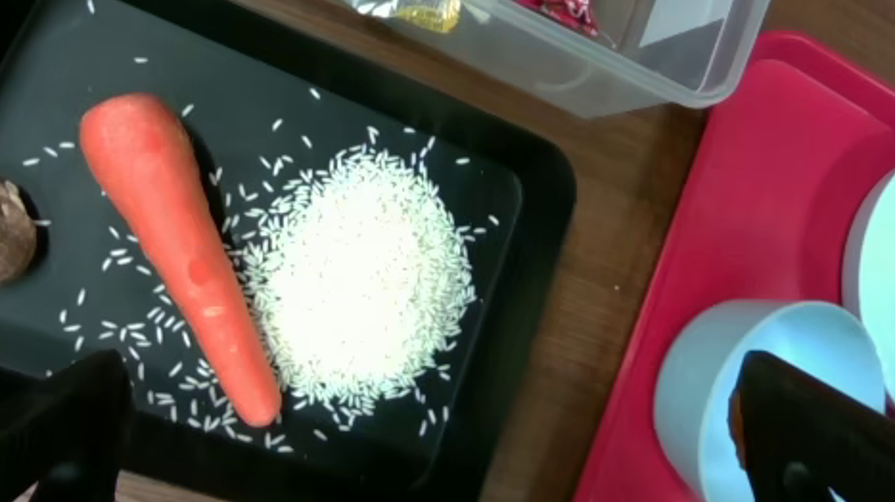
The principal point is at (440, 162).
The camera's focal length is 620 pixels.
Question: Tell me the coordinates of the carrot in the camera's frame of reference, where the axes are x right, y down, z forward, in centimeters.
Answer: (-12.0, -1.2, 24.4)

